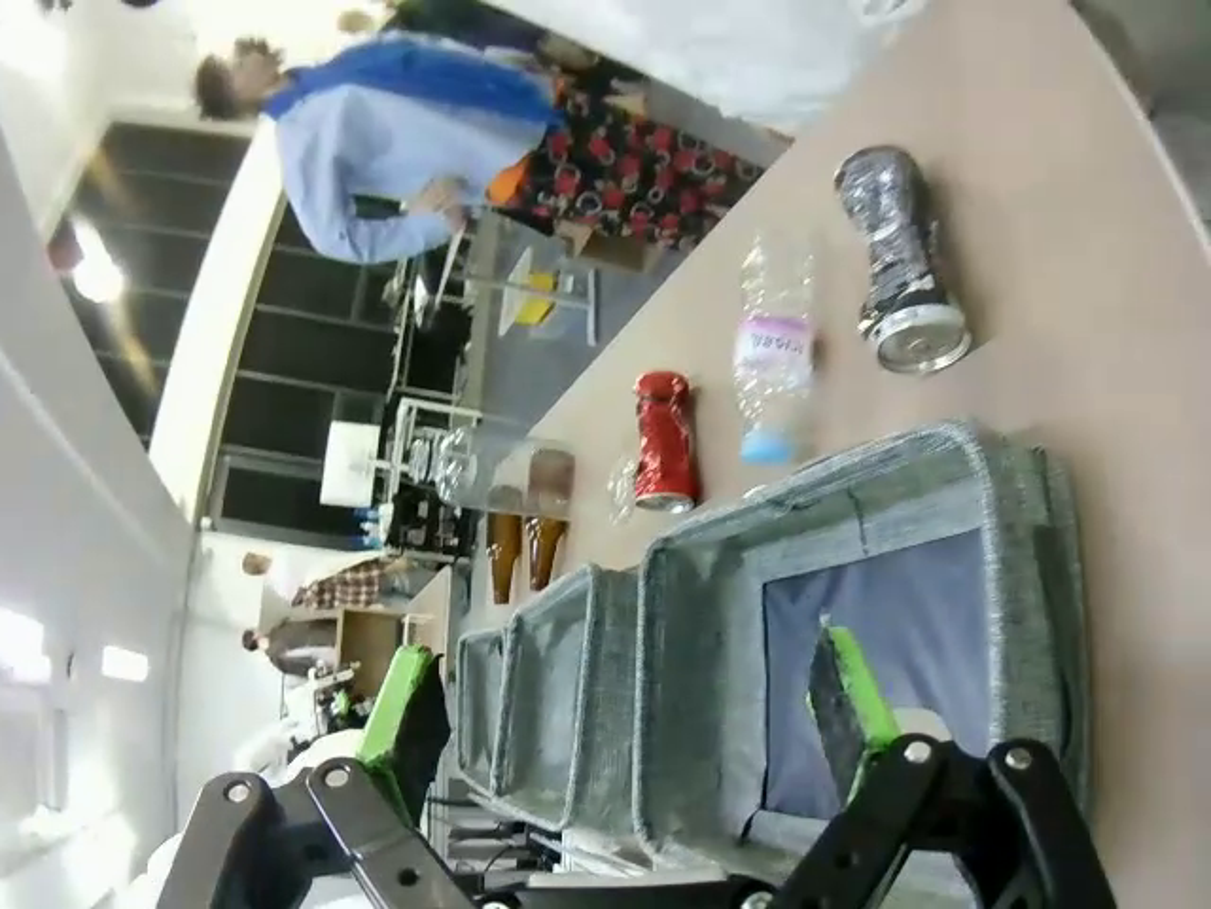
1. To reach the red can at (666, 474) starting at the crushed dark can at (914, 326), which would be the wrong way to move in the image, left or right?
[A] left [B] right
B
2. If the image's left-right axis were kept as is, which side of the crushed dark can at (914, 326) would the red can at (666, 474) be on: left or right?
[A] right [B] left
B
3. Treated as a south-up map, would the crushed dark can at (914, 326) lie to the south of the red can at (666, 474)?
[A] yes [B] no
A
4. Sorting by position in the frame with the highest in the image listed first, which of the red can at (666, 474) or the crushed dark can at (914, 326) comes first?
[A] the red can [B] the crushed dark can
B
